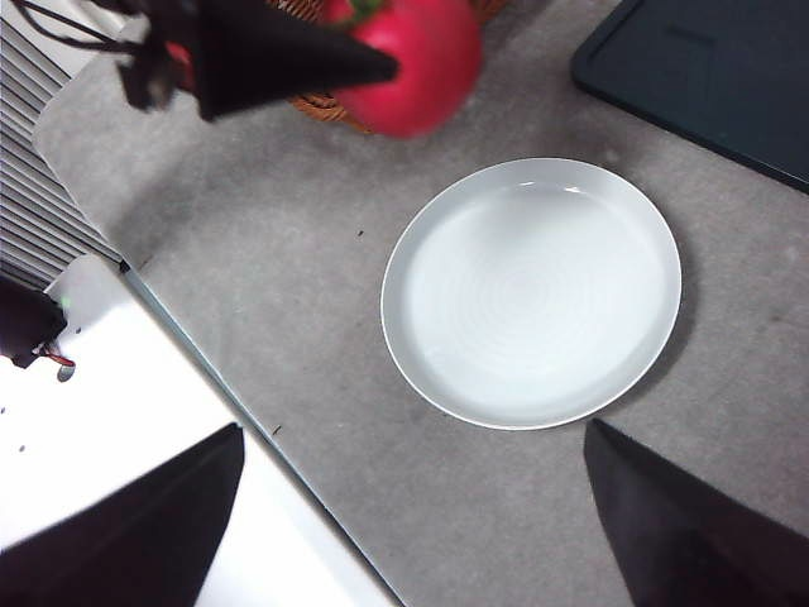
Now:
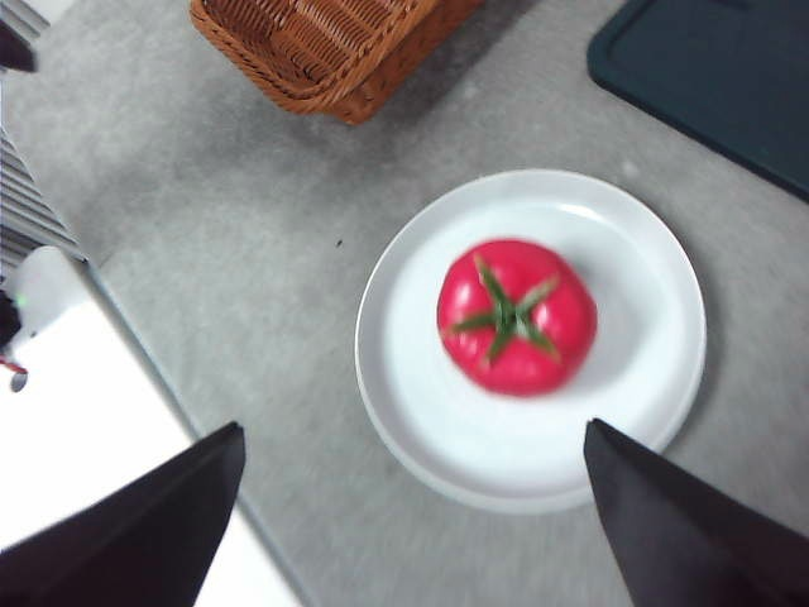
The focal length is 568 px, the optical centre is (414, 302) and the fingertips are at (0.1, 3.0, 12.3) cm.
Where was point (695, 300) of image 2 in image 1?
[673, 256]
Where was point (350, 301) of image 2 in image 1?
[373, 281]
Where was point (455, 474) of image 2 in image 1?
[475, 415]
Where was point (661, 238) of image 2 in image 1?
[642, 206]
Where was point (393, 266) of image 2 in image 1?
[410, 248]
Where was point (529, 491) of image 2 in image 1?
[539, 421]
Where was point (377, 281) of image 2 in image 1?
[396, 262]
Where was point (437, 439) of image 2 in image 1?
[459, 388]
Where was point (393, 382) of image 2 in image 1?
[416, 345]
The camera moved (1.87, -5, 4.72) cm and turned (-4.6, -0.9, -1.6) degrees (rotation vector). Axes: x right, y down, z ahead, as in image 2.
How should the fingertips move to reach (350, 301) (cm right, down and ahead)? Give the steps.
Same point in image 1: (373, 281)
Lens distortion: small
With the camera's turn undone = (373, 281) rotated by (4.6, 0.9, 1.6) degrees = (383, 234)
Shift in y = 234 - 301 = -67 px
Pixels from centre = 234 - 302 = -68 px
Depth = (focal length · move down - pixels from centre · move ahead) / shift = (568 · (-5) - (-68) · 4.72) / (-67) = (-2840 - (-320.96)) / (-67) = -2519.04 / (-67) = 37.6 cm
Right of the camera = (x - centre x) · depth / focal length = (350 - 414) · 37.6 / 568 = -4.2 cm
Down from the camera = (y - centre y) · depth / focal length = (301 - 302) · 37.6 / 568 = -0.1 cm
Offset = (right, down, depth) - fingertips = (-4.2, -0.1, 37.6) - (0.1, 3.0, 12.3) = (-4.3, -3.1, 25.3) cm
Would closing now pinch that exact spot? no
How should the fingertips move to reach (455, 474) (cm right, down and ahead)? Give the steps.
Same point in image 1: (475, 415)
Lens distortion: small
With the camera's turn undone = (475, 415) rotated by (4.6, 0.9, 1.6) degrees = (481, 370)
Shift in y = 370 - 474 = -104 px
Pixels from centre = 370 - 302 = 68 px
Depth = (focal length · move down - pixels from centre · move ahead) / shift = (568 · (-5) - 68 · 4.72) / (-104) = (-2840 - 320.96) / (-104) = -3160.96 / (-104) = 30.4 cm
Right of the camera = (x - centre x) · depth / focal length = (455 - 414) · 30.4 / 568 = 2.2 cm
Down from the camera = (y - centre y) · depth / focal length = (474 - 302) · 30.4 / 568 = 9.2 cm
Offset = (right, down, depth) - fingertips = (2.2, 9.2, 30.4) - (0.1, 3.0, 12.3) = (2.1, 6.2, 18.1) cm
Would closing now pinch that exact spot? no
